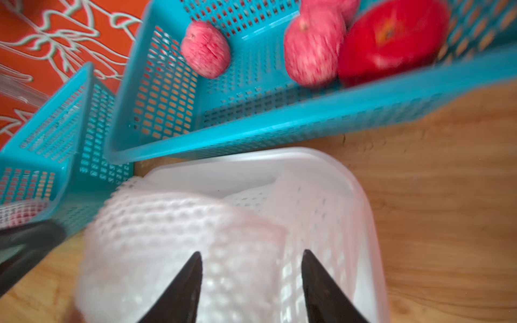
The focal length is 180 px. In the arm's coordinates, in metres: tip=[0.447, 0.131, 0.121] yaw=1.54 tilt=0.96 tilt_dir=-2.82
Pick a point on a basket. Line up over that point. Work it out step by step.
Basket: at (182, 115)
Going straight down, the gripper lands at: (299, 253)
Error right in the image ~ -0.158 m
Error up in the image ~ 0.177 m
Image right, in the arm's axes = (cos(yaw), sin(yaw)) = (cos(1.54), sin(1.54)) = (0.031, 1.000)
Image up, in the arm's axes = (-sin(yaw), cos(yaw)) = (-1.000, 0.031)
Move = error right * image right + error up * image up = -0.158 * (0.031, 1.000) + 0.177 * (-1.000, 0.031) = (-0.182, -0.153) m
New position = tip + move = (0.447, 0.131) + (-0.182, -0.153) = (0.265, -0.022) m
Length of the move = sqrt((-0.182)**2 + (-0.153)**2) = 0.238 m
Lined up before the move (within 0.02 m)? 0.238 >= 0.02, so no
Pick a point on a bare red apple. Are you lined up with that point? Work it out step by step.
Bare red apple: at (205, 48)
Going straight down, the gripper lands at: (299, 253)
Error right in the image ~ -0.100 m
Error up in the image ~ 0.252 m
Image right, in the arm's axes = (cos(yaw), sin(yaw)) = (cos(1.54), sin(1.54)) = (0.031, 1.000)
Image up, in the arm's axes = (-sin(yaw), cos(yaw)) = (-1.000, 0.031)
Move = error right * image right + error up * image up = -0.100 * (0.031, 1.000) + 0.252 * (-1.000, 0.031) = (-0.255, -0.092) m
New position = tip + move = (0.447, 0.131) + (-0.255, -0.092) = (0.192, 0.039) m
Length of the move = sqrt((-0.255)**2 + (-0.092)**2) = 0.271 m
Lined up (within 0.02 m)? 0.271 >= 0.02, so no
